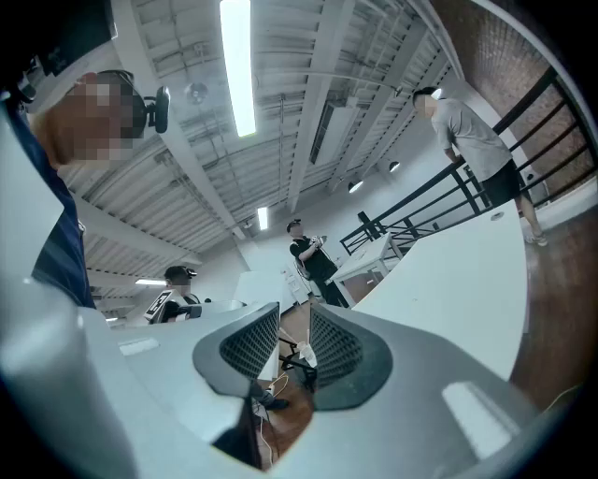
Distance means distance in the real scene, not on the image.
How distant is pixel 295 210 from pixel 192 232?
3.13 metres

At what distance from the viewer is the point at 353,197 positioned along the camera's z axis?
5043 millimetres

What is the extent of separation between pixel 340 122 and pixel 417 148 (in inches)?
165.64

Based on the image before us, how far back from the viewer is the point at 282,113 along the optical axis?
67.33 inches

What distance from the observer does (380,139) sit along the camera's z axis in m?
3.91

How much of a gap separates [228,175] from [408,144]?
6145 millimetres

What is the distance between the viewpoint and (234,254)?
4179mm

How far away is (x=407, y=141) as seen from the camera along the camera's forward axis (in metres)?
3.89

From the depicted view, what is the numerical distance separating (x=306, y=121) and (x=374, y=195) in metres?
4.40

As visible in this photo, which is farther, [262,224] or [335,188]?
[335,188]

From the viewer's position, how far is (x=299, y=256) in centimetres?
188.2

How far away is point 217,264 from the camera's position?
403.2cm

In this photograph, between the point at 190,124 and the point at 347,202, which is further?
the point at 347,202

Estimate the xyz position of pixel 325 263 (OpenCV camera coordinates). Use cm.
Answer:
(39.5, 38.1, 189.3)

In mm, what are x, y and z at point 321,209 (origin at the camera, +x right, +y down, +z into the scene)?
(873, -926, 4823)

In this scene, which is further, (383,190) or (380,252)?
(383,190)

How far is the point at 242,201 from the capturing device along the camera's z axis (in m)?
3.18

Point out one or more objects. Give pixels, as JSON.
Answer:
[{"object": "wooden floor", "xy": [289, 412]}, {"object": "counter", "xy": [457, 282]}]
